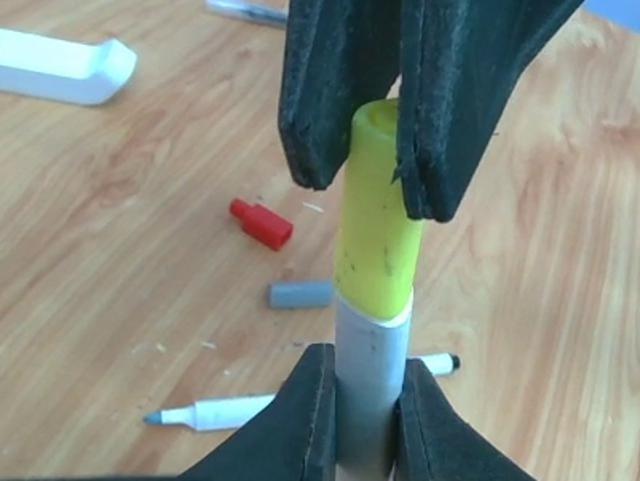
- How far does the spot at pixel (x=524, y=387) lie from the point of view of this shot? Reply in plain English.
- I'd say 32.6 cm.
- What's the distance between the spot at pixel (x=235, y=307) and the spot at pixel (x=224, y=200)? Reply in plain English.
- About 7.0 cm, straight-line.
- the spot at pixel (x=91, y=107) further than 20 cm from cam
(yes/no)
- Yes
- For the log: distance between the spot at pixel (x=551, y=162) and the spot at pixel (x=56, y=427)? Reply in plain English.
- Close to 33.3 cm.
